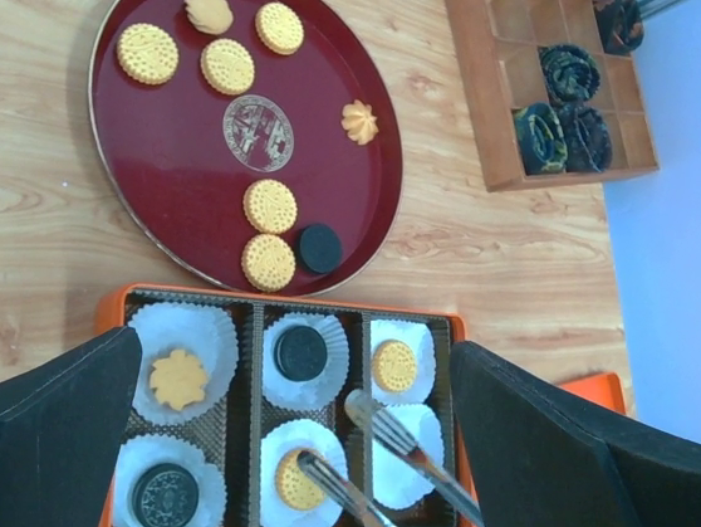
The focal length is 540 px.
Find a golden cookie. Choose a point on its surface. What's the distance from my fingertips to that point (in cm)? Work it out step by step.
Where the fingertips would meet: pixel (290, 342), depth ~ 14.9 cm
Golden cookie: pixel (266, 262), depth ~ 45.3 cm
Ahead = object depth - fingertip depth = 45.3 - 14.9 = 30.4 cm
Right of the fingertips ~ -2.1 cm
Down from the fingertips ~ -2.9 cm
Total distance = sqrt(ahead**2 + right**2 + down**2) = sqrt(30.4**2 + (-2.1)**2 + (-2.9)**2) = 30.6 cm
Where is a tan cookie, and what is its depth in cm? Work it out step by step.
Location: (226, 62)
Opposite edges: (207, 46), (248, 87)
Size in the image = sqrt((248 - 207)**2 + (87 - 46)**2) = 58 px
Actual size ~ 4.7 cm
Depth = focal length * actual size / size in the image = 540 * 4.7 / 58 = 43.8 cm
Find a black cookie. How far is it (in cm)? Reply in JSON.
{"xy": [163, 501], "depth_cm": 37.6}
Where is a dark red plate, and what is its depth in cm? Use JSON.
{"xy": [171, 127], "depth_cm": 43.7}
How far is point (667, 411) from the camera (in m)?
0.790
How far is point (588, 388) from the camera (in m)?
0.692
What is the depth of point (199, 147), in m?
0.447
